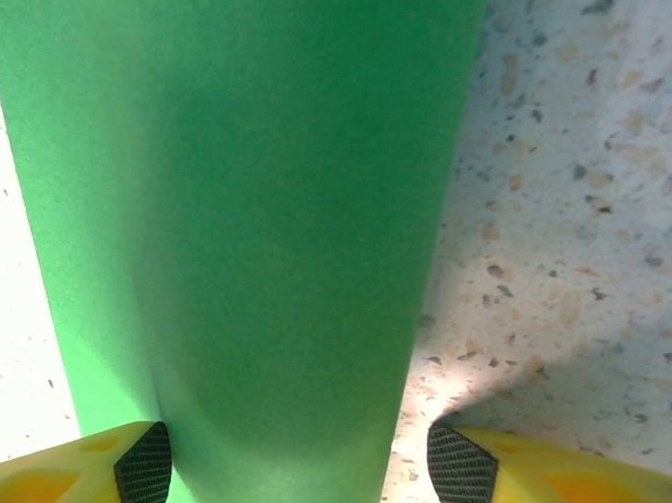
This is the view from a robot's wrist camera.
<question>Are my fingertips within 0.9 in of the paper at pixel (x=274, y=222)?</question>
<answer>No</answer>
